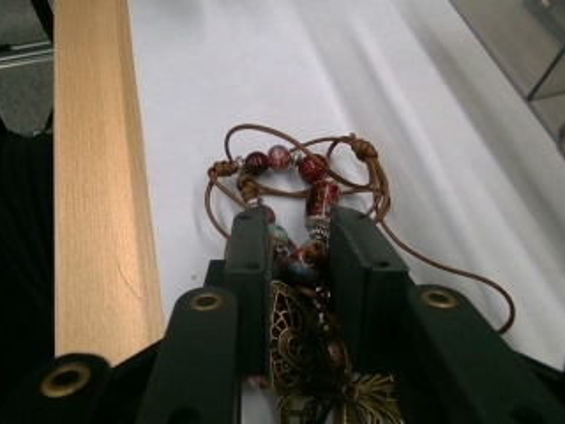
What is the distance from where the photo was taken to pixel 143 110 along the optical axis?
0.142m

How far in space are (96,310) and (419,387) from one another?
10.2 centimetres

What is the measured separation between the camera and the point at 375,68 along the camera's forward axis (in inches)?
6.14

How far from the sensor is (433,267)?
0.115 m

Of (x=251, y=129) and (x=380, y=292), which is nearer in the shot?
(x=380, y=292)

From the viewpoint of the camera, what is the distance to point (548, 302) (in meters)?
0.111

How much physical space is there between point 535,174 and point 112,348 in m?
0.150

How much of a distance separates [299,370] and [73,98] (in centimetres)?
15.9

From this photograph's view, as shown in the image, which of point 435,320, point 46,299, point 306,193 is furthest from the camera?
point 46,299

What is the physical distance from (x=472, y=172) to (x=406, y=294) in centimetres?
8.1

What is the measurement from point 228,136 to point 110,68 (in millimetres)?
90

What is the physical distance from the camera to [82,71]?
179mm

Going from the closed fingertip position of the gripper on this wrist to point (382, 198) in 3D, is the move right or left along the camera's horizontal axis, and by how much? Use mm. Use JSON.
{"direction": "right", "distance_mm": 27}

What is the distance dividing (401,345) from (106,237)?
108mm

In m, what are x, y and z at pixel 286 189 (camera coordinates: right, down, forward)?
(0.001, -0.006, 0.112)

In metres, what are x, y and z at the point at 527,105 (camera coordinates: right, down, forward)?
(0.092, -0.040, 0.148)

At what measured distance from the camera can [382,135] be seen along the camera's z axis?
13.9cm

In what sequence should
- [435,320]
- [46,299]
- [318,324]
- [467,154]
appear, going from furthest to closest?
[46,299] → [467,154] → [318,324] → [435,320]

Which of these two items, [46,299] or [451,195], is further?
[46,299]

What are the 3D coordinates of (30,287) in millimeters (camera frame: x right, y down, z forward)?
(-142, 42, 210)

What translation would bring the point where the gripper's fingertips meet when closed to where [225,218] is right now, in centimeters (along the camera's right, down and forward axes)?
(-2.2, -0.5, 0.8)

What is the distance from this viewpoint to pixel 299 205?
106 mm

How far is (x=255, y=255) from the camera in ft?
0.250

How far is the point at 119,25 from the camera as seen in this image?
19.6 cm

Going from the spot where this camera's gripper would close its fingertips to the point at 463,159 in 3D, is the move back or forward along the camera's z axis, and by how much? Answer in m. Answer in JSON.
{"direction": "forward", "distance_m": 0.022}

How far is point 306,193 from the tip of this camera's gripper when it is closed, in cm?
1.2

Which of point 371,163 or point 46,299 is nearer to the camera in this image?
point 371,163
